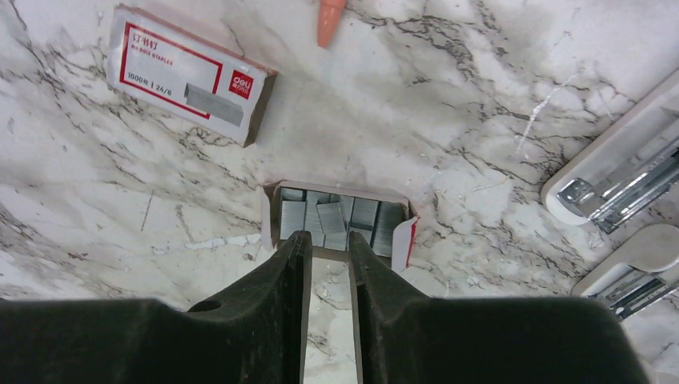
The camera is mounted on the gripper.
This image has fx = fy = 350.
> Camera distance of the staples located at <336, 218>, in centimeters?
19.1
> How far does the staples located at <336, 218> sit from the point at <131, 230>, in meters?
0.129
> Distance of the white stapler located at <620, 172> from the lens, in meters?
0.156
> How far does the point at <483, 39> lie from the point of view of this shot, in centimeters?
15.0
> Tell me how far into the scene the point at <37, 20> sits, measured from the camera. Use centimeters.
16.3
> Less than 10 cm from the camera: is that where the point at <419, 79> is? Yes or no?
no
